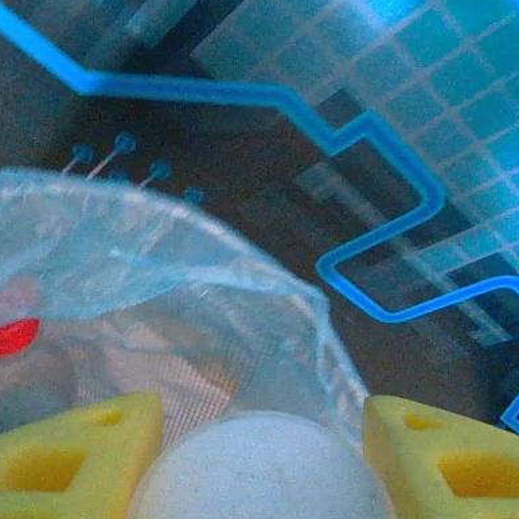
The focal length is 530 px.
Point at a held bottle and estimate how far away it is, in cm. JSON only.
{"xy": [260, 492], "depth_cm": 6.8}
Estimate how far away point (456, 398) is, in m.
0.655
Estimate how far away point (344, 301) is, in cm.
54.2
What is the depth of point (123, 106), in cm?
40.2
